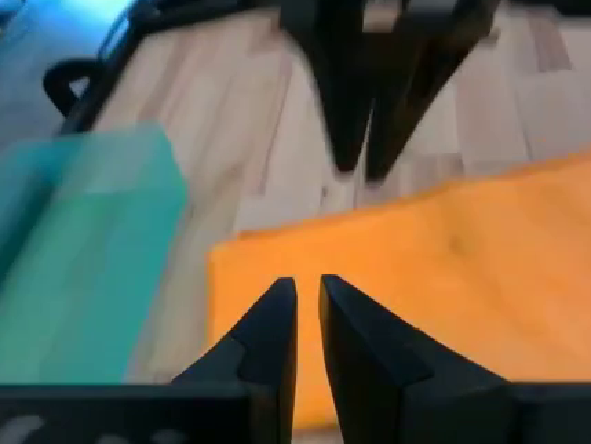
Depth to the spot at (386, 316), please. 8.2 cm
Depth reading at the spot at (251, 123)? 44.1 cm
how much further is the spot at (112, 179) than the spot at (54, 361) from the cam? 9.3 cm
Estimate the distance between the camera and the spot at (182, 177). 39.5 cm
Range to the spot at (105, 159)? 40.5 cm
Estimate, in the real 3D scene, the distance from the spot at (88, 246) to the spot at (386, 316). 37.6 cm
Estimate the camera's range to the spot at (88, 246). 39.6 cm
